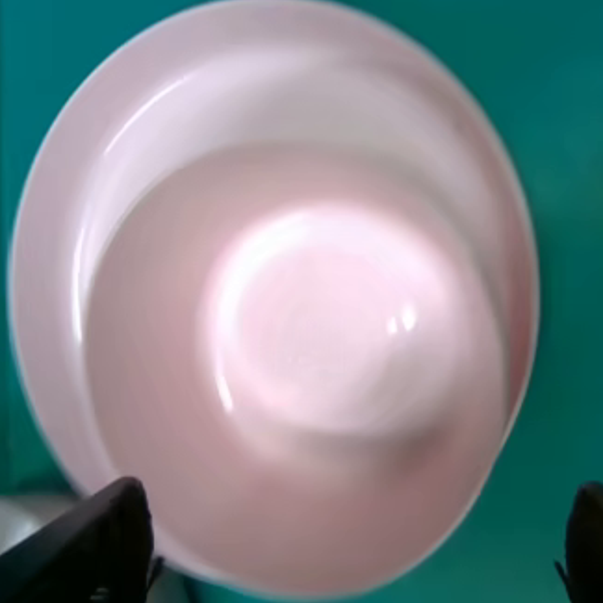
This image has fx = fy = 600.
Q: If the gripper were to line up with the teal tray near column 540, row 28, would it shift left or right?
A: Right for the teal tray near column 540, row 28.
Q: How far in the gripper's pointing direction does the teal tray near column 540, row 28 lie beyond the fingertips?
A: 12.7cm or so.
